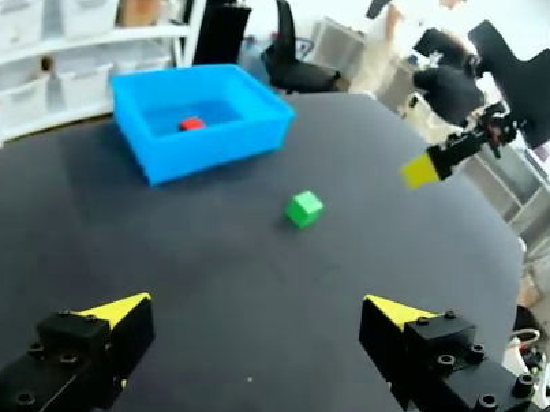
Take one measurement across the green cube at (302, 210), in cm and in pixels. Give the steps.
Physical size ≈ 4.7 cm
Opposite edges: (290, 223), (316, 197)
Size in pixels = √((316 − 290)² + (223 − 197)²) = 37 px
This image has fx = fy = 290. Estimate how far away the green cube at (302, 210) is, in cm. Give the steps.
Distance from the camera = focal length × physical size / size in pixels = 290 × 4.7 / 37 = 36.8 cm
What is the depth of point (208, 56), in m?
1.65
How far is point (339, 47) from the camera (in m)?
2.25
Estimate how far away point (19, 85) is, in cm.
94.8
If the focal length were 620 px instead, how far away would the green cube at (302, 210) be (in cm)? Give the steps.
Distance from the camera = focal length × physical size / size in pixels = 620 × 4.7 / 37 = 78.8 cm
